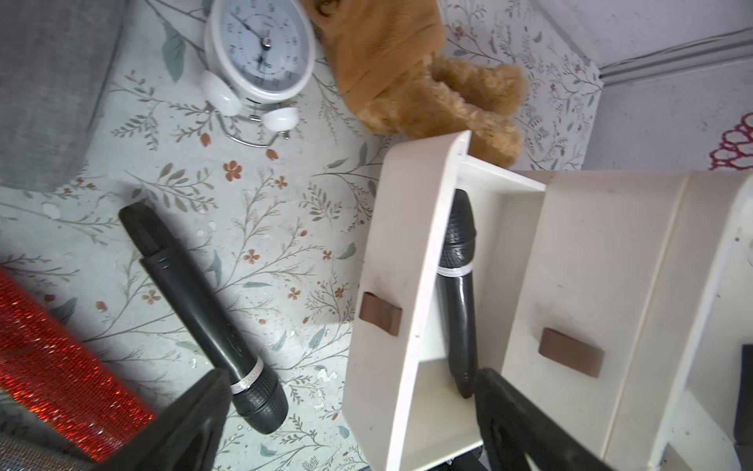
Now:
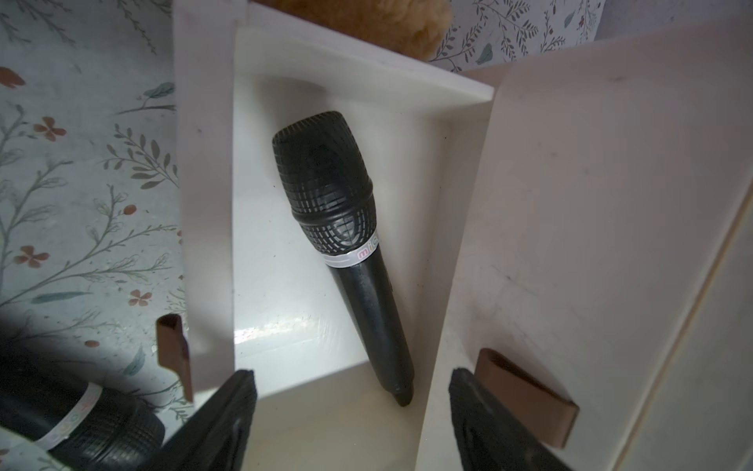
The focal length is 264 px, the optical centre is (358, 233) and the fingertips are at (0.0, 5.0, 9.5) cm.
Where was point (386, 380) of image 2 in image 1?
[459, 370]
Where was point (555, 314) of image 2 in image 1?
[590, 301]
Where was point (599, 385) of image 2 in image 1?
[615, 336]
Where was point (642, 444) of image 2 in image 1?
[639, 363]
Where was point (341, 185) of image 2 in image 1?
[461, 226]
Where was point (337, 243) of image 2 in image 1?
[454, 261]
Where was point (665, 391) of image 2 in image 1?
[647, 333]
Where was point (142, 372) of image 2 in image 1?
[282, 350]
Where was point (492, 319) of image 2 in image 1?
[549, 310]
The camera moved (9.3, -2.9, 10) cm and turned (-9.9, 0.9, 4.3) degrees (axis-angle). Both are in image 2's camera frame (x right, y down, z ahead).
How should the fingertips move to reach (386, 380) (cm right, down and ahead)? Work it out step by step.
Match in image 1: (459, 370)
Lens distortion: small
With the camera's turn undone = (459, 370) rotated by (9.9, -0.9, -4.3) degrees = (455, 309)
Disparity in y = 309 - 380 = -71 px
Pixels from centre = 309 - 233 = 76 px
Depth = (focal length * move down - pixels from centre * move ahead) / disparity = (264 * (-2.9) - 76 * 10) / (-71) = (-765.6 - 760) / (-71) = -1525.6 / (-71) = 21.5 cm
Right of the camera: about 2.3 cm
Down from the camera: about 11.3 cm
From the fingertips = (right, down, depth) - fingertips = (2.3, 11.3, 21.5) - (0.0, 5.0, 9.5) = (2.3, 6.3, 12.0) cm
Between the fingers? no
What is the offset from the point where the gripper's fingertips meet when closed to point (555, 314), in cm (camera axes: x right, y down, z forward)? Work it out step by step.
Match in image 1: (590, 301)
Lens distortion: small
With the camera's turn undone = (590, 301) rotated by (9.9, -0.9, -4.3) degrees = (580, 237)
Disparity in y = 237 - 314 = -77 px
Pixels from centre = 237 - 233 = 4 px
Depth = (focal length * move down - pixels from centre * move ahead) / disparity = (264 * (-2.9) - 4 * 10) / (-77) = (-765.6 - 40) / (-77) = -805.6 / (-77) = 10.5 cm
Right of the camera: about 7.9 cm
Down from the camera: about 3.0 cm
From the fingertips = (right, down, depth) - fingertips = (7.9, 3.0, 10.5) - (0.0, 5.0, 9.5) = (7.9, -2.0, 1.0) cm
Between the fingers? no
